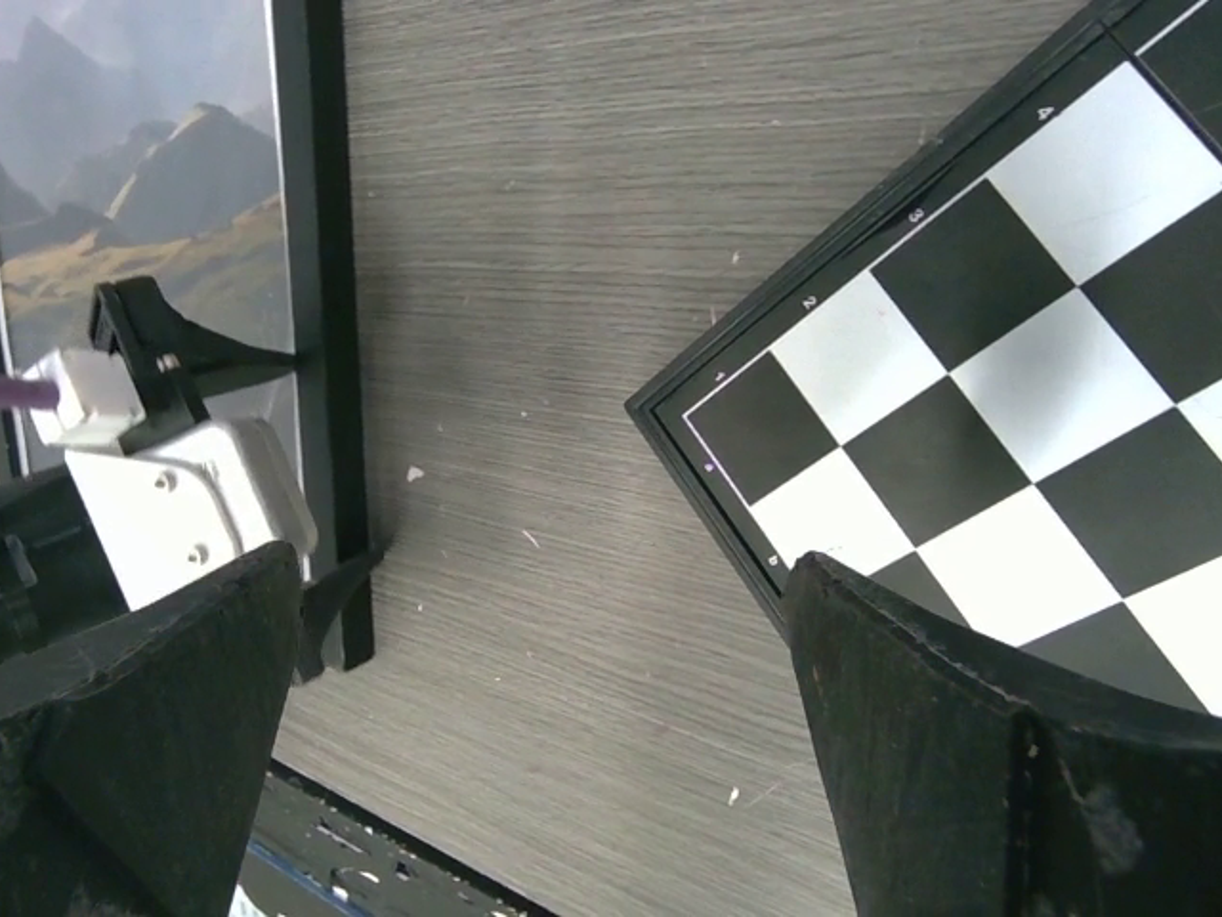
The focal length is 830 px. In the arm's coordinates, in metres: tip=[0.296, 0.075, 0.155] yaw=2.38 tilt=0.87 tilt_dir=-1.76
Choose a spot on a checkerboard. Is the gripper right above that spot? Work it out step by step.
Checkerboard: pixel (1041, 411)
Spot straight below the gripper: (769, 467)
Offset right in the image ~ 0.071 m
Offset up in the image ~ 0.021 m
Image right, in the arm's axes = (cos(yaw), sin(yaw)) = (cos(2.38), sin(2.38)) = (-0.724, 0.690)
Image up, in the arm's axes = (-sin(yaw), cos(yaw)) = (-0.690, -0.724)
Move = offset right * image right + offset up * image up = 0.071 * (-0.724, 0.690) + 0.021 * (-0.690, -0.724) = (-0.066, 0.034) m
New position = tip + move = (0.296, 0.075) + (-0.066, 0.034) = (0.230, 0.109) m
Length of the move = sqrt((-0.066)**2 + 0.034**2) = 0.074 m
Lined up (within 0.02 m)? 0.074 >= 0.02, so no
